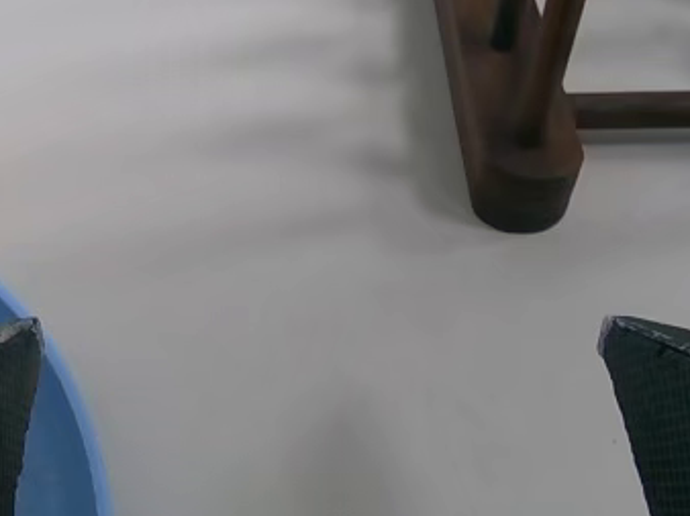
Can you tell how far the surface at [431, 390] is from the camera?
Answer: Roughly 17.0 cm.
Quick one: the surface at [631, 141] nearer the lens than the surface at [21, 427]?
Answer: No.
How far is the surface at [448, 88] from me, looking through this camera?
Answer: The camera is 23.8 cm from the surface at [448, 88].
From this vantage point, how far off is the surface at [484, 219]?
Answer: About 20.2 cm from the camera.
